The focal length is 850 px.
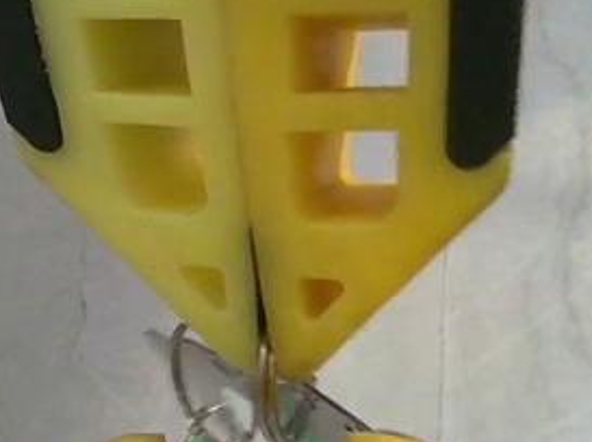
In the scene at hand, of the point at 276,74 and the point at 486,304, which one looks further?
the point at 486,304

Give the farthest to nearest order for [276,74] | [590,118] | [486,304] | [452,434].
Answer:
[590,118] → [486,304] → [452,434] → [276,74]

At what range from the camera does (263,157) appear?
82 mm

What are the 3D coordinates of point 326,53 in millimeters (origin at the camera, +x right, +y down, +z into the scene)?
(3, -16, 82)

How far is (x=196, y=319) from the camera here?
0.314 ft

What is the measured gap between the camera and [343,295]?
0.292 feet

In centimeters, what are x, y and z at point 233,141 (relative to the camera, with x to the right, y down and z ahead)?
(-0.6, -0.8, 8.2)

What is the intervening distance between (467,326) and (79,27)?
0.267m

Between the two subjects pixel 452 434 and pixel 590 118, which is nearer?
pixel 452 434

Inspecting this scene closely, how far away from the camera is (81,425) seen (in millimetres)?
316

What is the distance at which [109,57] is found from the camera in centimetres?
8.3

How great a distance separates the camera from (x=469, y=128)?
0.076 m

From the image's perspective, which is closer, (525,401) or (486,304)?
(525,401)

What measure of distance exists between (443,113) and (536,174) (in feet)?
0.983

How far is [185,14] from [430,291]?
270 millimetres

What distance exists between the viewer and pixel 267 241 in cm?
8.8

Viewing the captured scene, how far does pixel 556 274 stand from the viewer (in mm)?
335

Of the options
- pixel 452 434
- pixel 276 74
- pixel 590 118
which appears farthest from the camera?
pixel 590 118

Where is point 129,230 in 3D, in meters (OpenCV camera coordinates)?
(-0.018, 0.001, 0.091)

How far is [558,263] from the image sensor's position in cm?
33.7

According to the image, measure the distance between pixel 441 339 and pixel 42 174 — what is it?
0.253 meters

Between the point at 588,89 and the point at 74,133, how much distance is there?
1.120ft

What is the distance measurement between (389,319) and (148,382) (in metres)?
0.094
